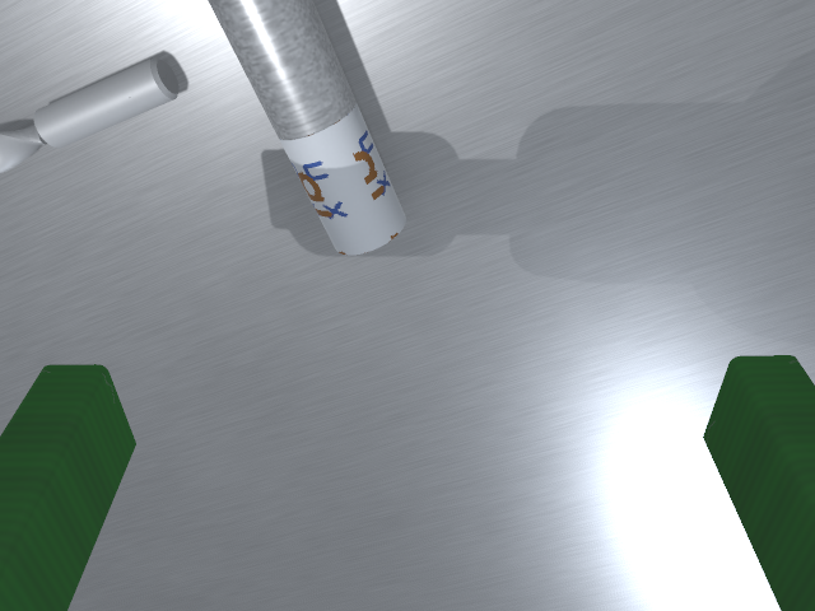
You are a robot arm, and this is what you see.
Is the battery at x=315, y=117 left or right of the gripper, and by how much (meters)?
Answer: left by 0.020 m
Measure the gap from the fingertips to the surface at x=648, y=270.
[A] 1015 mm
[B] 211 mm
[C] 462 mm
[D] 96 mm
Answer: D
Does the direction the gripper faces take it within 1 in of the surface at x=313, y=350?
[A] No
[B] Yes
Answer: A
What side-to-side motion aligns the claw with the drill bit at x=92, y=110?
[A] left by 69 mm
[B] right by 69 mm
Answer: A
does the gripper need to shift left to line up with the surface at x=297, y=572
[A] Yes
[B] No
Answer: A
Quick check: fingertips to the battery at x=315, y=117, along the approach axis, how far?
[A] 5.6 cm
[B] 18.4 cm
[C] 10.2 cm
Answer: A
